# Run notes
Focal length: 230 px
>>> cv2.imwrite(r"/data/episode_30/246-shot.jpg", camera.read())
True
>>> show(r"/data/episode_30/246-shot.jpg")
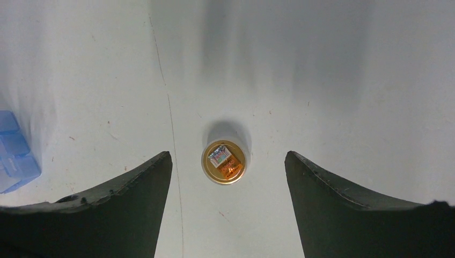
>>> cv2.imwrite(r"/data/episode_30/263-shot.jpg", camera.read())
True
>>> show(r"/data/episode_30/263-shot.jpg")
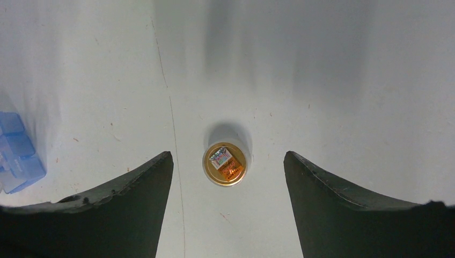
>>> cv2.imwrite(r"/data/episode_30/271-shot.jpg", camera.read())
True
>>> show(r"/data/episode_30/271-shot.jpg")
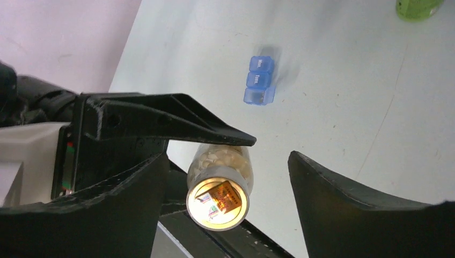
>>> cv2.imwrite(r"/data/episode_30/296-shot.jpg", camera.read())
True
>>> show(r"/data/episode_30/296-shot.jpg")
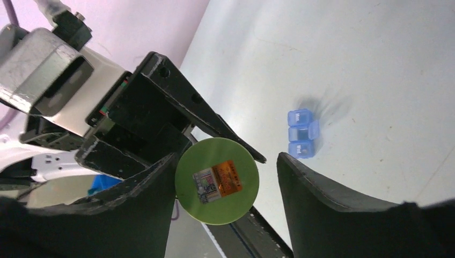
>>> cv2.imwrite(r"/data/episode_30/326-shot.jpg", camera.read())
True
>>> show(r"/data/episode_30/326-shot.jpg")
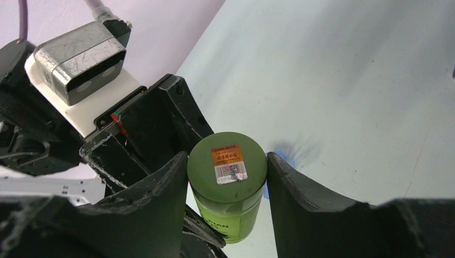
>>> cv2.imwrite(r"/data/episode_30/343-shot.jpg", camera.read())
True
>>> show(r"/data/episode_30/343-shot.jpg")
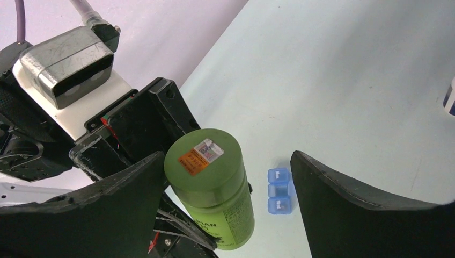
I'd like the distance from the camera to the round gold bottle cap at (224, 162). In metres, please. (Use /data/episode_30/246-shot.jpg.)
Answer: About 0.19 m.
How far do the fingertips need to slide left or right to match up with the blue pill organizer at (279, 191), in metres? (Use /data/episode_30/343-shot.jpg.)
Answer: Looks like 0.10 m right.
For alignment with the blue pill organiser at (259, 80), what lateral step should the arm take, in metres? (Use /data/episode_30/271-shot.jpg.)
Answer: For the blue pill organiser at (259, 80): 0.05 m right.
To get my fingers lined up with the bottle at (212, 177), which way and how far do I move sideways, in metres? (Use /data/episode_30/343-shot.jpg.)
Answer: I'd say 0.01 m left.
